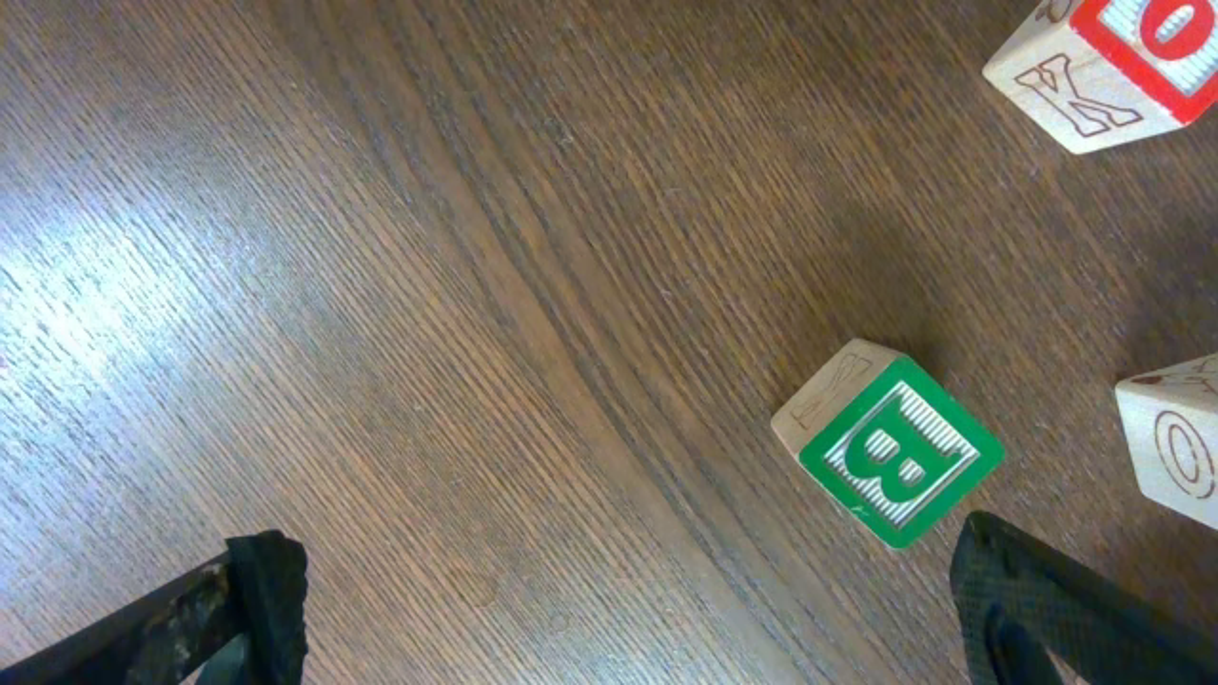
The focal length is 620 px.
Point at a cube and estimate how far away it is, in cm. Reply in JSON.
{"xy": [1165, 398], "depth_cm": 17.0}
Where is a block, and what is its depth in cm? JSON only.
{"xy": [872, 427], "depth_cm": 15.7}
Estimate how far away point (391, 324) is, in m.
0.191
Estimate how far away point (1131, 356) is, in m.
0.177
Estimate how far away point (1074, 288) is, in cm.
17.6
